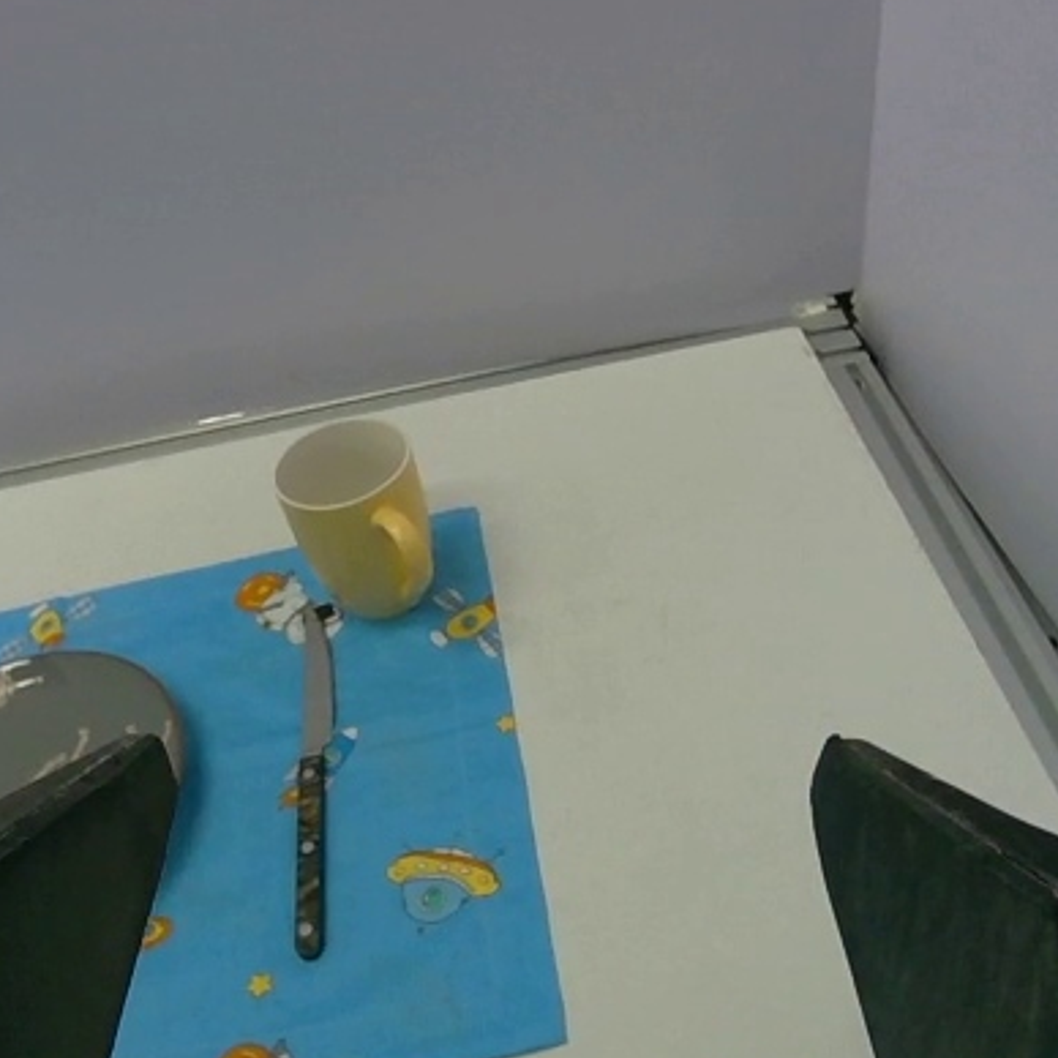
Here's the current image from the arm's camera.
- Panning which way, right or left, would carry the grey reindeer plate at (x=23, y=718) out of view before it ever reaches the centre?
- Right
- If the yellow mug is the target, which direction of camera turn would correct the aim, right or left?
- Left
